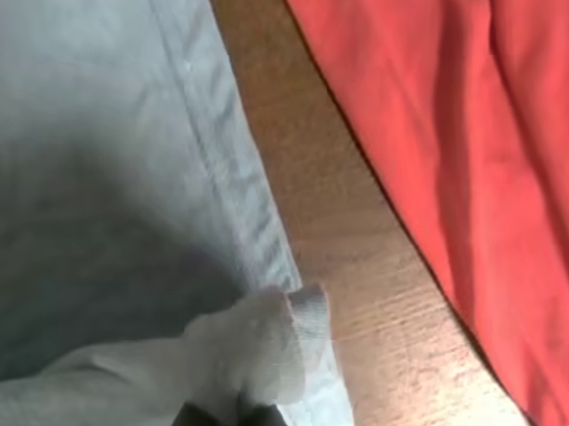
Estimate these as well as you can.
Operator: Report the depth value at the point at [425, 158].
Robot: 187 mm
Operator: What's the camera depth reading for the point at [404, 351]?
Robot: 199 mm
Operator: Find the depth of the point at [115, 15].
Robot: 173 mm
Operator: what's the real distance the point at [115, 15] to the point at [522, 162]
Robot: 158 mm
Operator: What's the camera depth reading for the point at [77, 89]?
Robot: 173 mm
Operator: Let me know the depth of the point at [397, 107].
Robot: 184 mm
